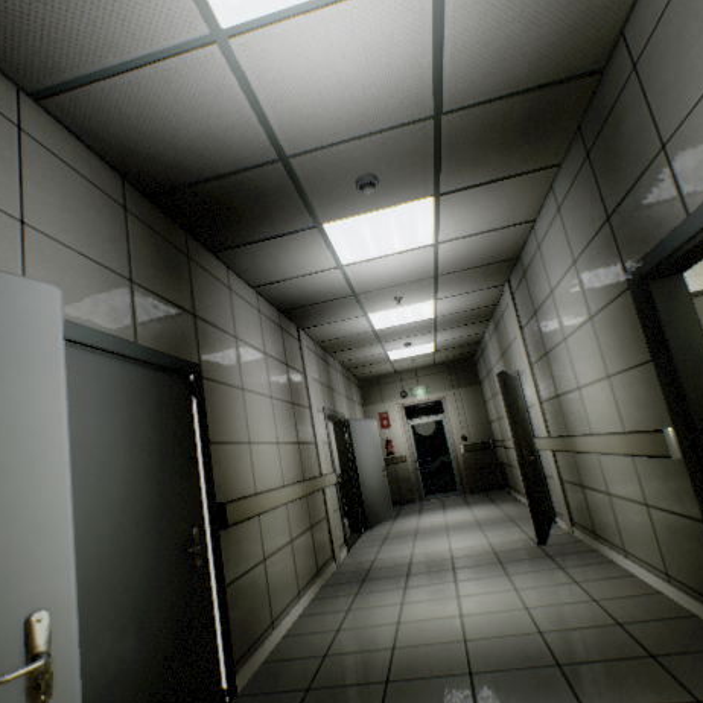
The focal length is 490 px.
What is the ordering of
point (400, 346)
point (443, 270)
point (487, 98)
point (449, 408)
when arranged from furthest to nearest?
1. point (449, 408)
2. point (400, 346)
3. point (443, 270)
4. point (487, 98)

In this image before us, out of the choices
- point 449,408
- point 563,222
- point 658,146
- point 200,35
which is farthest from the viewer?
point 449,408

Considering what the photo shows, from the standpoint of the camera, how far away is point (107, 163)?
2.90 m

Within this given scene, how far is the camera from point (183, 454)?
307 centimetres

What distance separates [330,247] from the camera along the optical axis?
15.2 feet

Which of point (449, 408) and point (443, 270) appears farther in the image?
point (449, 408)

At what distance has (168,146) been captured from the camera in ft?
9.31

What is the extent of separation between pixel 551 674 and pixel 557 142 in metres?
3.43

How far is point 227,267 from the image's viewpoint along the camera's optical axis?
464 cm

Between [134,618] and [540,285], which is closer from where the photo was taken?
[134,618]

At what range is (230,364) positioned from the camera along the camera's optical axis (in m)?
4.21

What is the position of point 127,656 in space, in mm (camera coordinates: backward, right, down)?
(-2199, -1034, 1403)

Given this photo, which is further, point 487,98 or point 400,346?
point 400,346

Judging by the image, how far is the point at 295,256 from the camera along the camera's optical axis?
4.66 m

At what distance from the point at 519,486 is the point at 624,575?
17.8 ft

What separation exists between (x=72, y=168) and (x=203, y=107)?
774 mm

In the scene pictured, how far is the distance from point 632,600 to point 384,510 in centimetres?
639

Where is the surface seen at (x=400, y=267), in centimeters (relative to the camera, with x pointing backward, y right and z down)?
(-544, 54, -94)

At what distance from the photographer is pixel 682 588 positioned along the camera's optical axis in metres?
3.40

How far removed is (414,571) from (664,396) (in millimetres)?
3508

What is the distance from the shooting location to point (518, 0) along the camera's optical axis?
2337mm

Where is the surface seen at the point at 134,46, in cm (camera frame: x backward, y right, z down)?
(-216, -98, -138)

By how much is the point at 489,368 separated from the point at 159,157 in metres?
8.51
